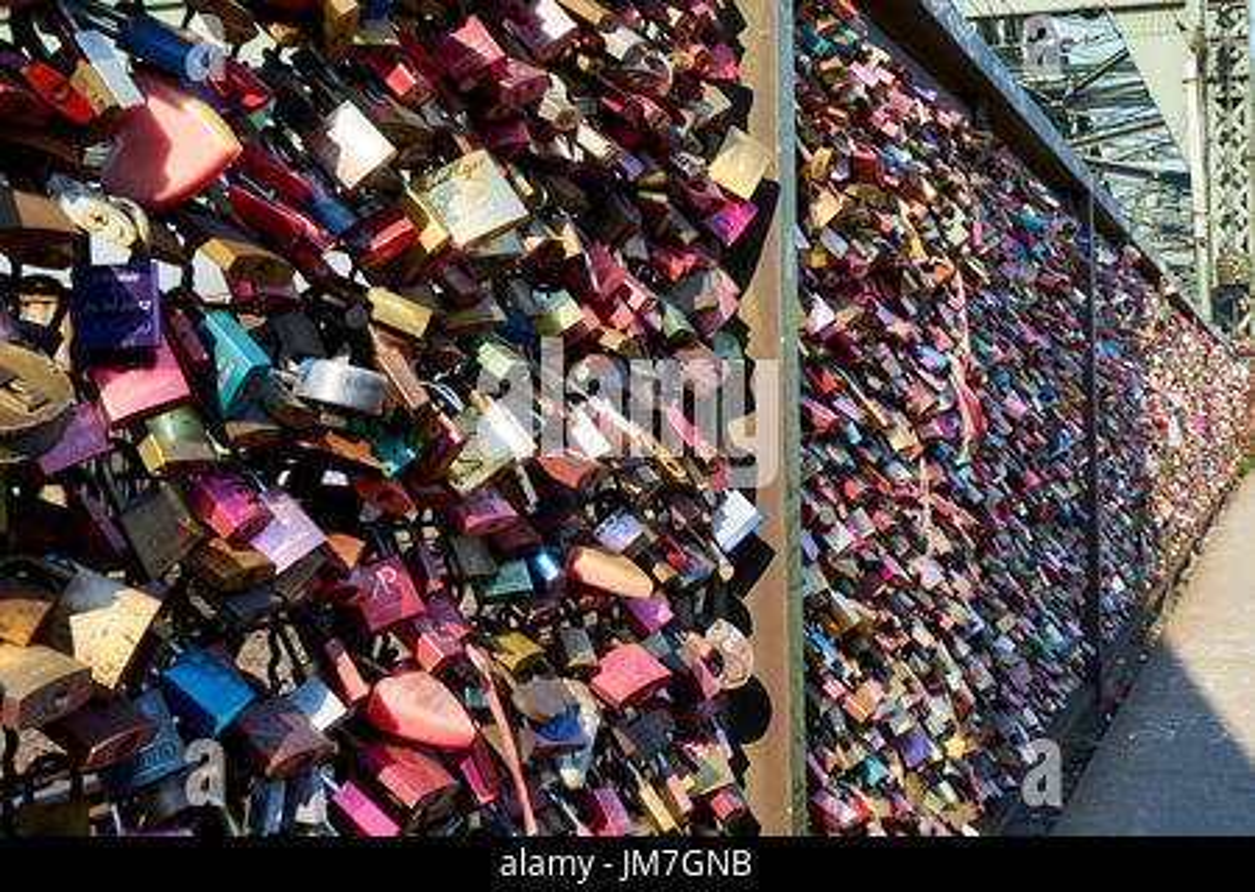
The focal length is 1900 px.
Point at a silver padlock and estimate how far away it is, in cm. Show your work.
Pixel: (341, 386)
Edges: (297, 374), (383, 397)
Size in pixels = sqrt((383 - 297)^2 + (397 - 374)^2) = 89 px
Physical size ≈ 4.4 cm
Depth = focal length * physical size / size in pixels = 1900 * 4.4 / 89 = 93.9 cm
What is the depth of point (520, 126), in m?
1.131
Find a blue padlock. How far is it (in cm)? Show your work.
Pixel: (232, 363)
Edges: (221, 313), (244, 413)
Size in pixels = sqrt((244 - 221)^2 + (413 - 313)^2) = 103 px
Physical size ≈ 4.8 cm
Depth = focal length * physical size / size in pixels = 1900 * 4.8 / 103 = 88.5 cm
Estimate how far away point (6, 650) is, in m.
0.781
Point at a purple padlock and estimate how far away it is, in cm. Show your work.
Pixel: (115, 308)
Edges: (73, 347), (154, 274)
Size in pixels = sqrt((154 - 73)^2 + (347 - 274)^2) = 109 px
Physical size ≈ 4.8 cm
Depth = focal length * physical size / size in pixels = 1900 * 4.8 / 109 = 83.7 cm
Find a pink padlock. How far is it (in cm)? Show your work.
Pixel: (140, 386)
Edges: (99, 394), (185, 380)
Size in pixels = sqrt((185 - 99)^2 + (394 - 380)^2) = 87 px
Physical size ≈ 3.9 cm
Depth = focal length * physical size / size in pixels = 1900 * 3.9 / 87 = 85.2 cm
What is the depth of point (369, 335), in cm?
100.6
